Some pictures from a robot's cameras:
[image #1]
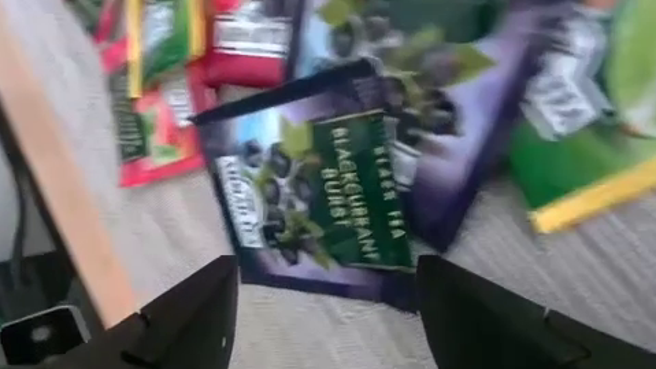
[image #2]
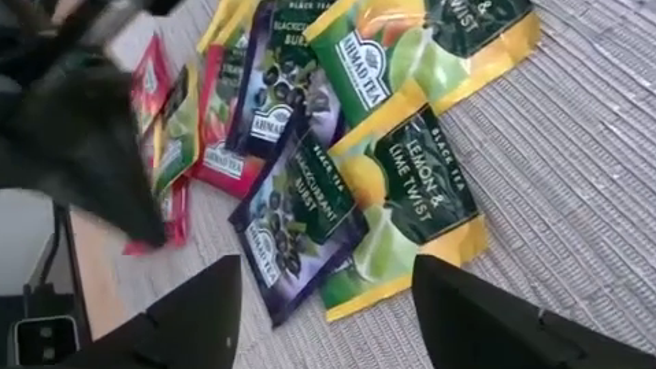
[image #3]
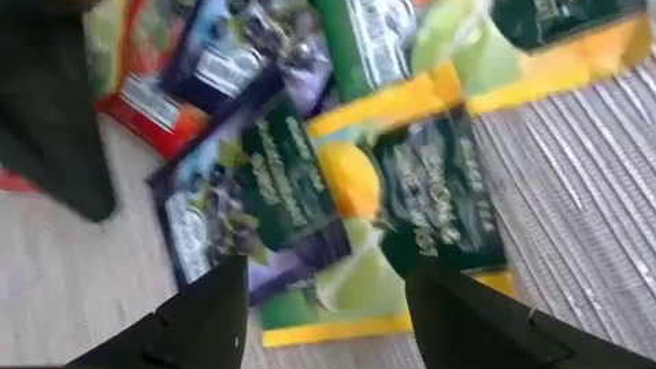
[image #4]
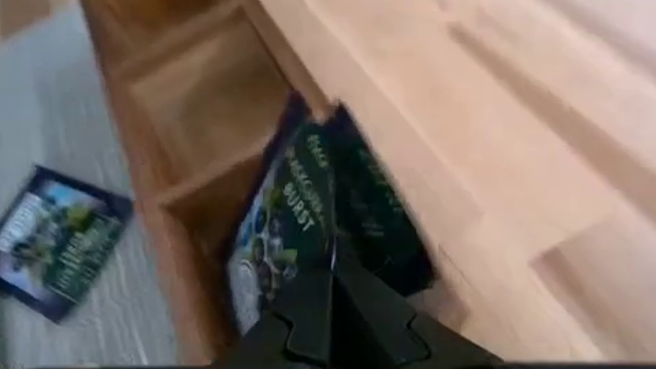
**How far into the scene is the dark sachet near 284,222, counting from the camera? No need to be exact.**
13 centimetres

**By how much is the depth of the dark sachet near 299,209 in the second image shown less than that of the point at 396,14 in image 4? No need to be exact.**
5 centimetres

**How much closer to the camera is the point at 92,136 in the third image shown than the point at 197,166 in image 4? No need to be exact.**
7 centimetres

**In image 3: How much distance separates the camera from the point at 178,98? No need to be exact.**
16 centimetres

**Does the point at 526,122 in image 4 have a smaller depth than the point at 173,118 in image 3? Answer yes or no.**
no

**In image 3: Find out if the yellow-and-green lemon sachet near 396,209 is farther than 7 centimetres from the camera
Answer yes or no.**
yes

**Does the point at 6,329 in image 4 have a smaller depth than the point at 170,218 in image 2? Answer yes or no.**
yes

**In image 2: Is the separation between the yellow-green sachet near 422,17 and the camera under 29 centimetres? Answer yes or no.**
yes

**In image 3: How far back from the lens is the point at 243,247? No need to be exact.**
14 centimetres

